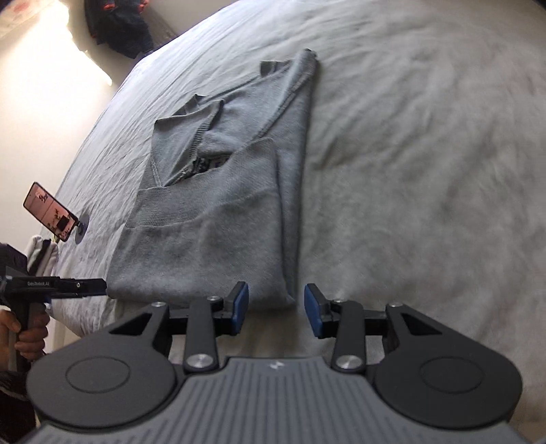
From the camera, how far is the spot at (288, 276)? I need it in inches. Roughly 7.6 inches from the viewpoint.
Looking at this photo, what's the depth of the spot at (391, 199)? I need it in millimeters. It's about 186 millimeters away.
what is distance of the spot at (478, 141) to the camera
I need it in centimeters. About 16.2 centimeters from the camera.
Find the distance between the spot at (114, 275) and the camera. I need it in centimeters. It's 29.0 centimeters away.
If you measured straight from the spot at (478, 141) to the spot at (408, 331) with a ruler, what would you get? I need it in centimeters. Best guess: 20.1 centimeters.
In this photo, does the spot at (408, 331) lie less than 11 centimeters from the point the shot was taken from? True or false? True.
